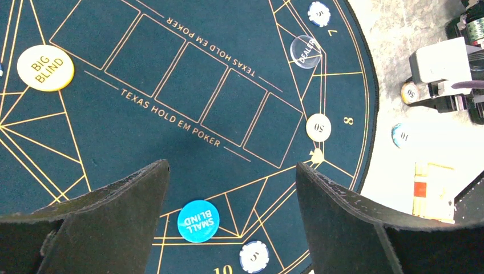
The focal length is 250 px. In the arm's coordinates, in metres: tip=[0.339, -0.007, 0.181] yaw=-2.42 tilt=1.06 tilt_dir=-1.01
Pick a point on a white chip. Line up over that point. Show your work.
White chip: pixel (254, 251)
Where the gripper would land: (199, 171)
Gap right in the picture: about 0.075 m
Gap up in the picture: about -0.102 m
Picture right, in the arm's axes = (cos(yaw), sin(yaw)) = (cos(-2.42), sin(-2.42)) = (-0.751, -0.661)
Picture up, in the arm's axes = (-sin(yaw), cos(yaw)) = (0.661, -0.751)
Move = gap right * picture right + gap up * picture up = 0.075 * (-0.751, -0.661) + (-0.102) * (0.661, -0.751) = (-0.124, 0.027) m
New position = tip + move = (0.339, -0.007) + (-0.124, 0.027) = (0.215, 0.020) m
Length of the move = sqrt((-0.124)^2 + 0.027^2) = 0.127 m
Lined up before moving (within 0.02 m)? 0.127 >= 0.02, so no
